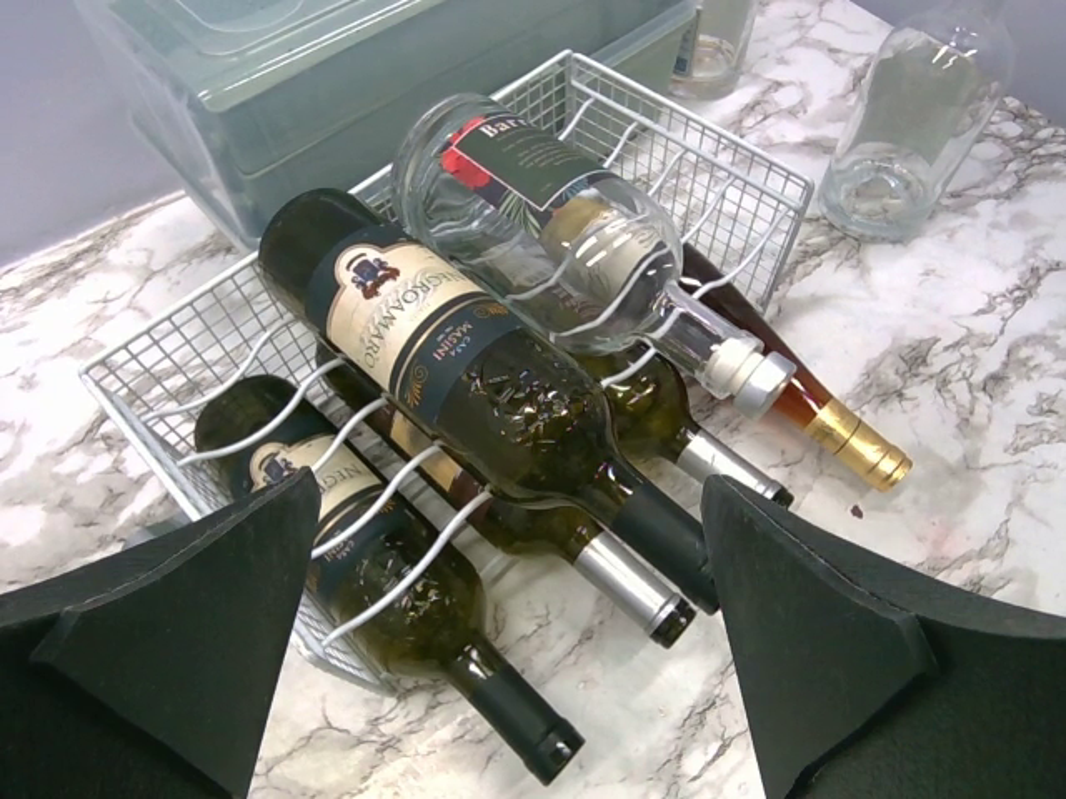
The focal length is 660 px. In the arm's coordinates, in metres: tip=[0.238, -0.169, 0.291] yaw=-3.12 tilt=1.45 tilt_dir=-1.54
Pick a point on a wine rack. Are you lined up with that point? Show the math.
Wine rack: at (575, 92)
Spot straight below the gripper: (546, 695)
Error right in the image ~ 0.026 m
Error up in the image ~ 0.385 m
Image right, in the arm's axes = (cos(yaw), sin(yaw)) = (cos(-3.12), sin(-3.12)) = (-1.000, -0.022)
Image up, in the arm's axes = (-sin(yaw), cos(yaw)) = (0.022, -1.000)
Move = error right * image right + error up * image up = 0.026 * (-1.000, -0.022) + 0.385 * (0.022, -1.000) = (-0.018, -0.386) m
New position = tip + move = (0.238, -0.169) + (-0.018, -0.386) = (0.220, -0.555) m
Length of the move = sqrt((-0.018)**2 + (-0.386)**2) = 0.386 m
Lined up (within 0.02 m)? 0.386 >= 0.02, so no
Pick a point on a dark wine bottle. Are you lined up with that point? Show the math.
Dark wine bottle: at (657, 425)
Spot straight below the gripper: (546, 695)
Error right in the image ~ 0.070 m
Error up in the image ~ 0.145 m
Image right, in the arm's axes = (cos(yaw), sin(yaw)) = (cos(-3.12), sin(-3.12)) = (-1.000, -0.022)
Image up, in the arm's axes = (-sin(yaw), cos(yaw)) = (0.022, -1.000)
Move = error right * image right + error up * image up = 0.070 * (-1.000, -0.022) + 0.145 * (0.022, -1.000) = (-0.067, -0.147) m
New position = tip + move = (0.238, -0.169) + (-0.067, -0.147) = (0.171, -0.316) m
Length of the move = sqrt((-0.067)**2 + (-0.147)**2) = 0.162 m
Lined up (within 0.02 m)? 0.162 >= 0.02, so no
